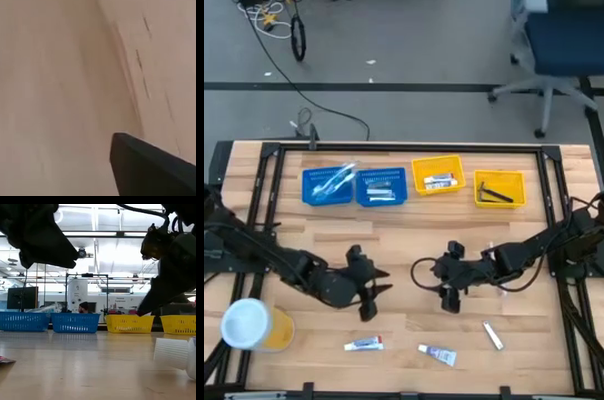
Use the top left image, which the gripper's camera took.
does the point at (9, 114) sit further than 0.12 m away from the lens yes
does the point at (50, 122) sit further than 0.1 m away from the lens yes
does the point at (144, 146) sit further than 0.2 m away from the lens no
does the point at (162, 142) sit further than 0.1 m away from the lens yes
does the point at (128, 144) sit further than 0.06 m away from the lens yes
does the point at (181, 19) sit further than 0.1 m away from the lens yes
